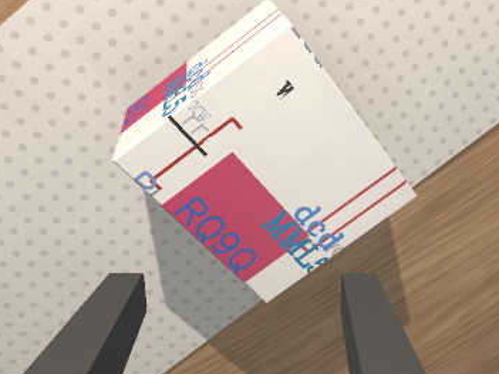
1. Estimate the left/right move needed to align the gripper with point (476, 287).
13.9 centimeters to the right
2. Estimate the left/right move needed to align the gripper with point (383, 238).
6.9 centimeters to the right
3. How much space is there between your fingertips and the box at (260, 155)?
about 10.0 centimeters
